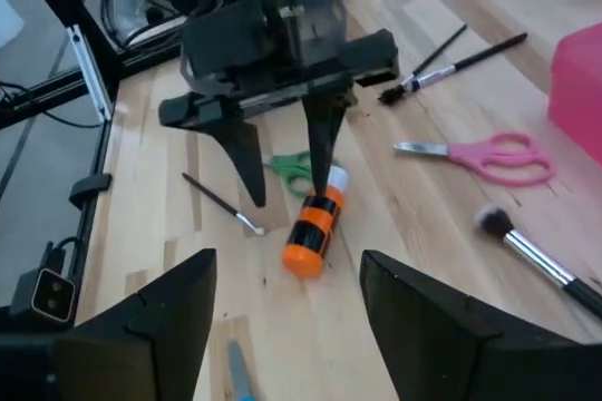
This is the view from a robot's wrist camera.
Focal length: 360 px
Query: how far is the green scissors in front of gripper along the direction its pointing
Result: 10.9 in.
